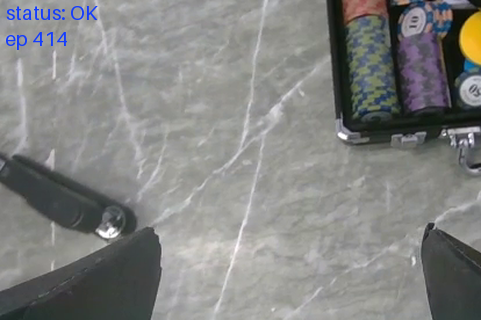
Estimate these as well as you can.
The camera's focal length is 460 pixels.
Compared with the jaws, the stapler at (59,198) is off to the left.
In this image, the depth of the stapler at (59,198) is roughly 14.7in.
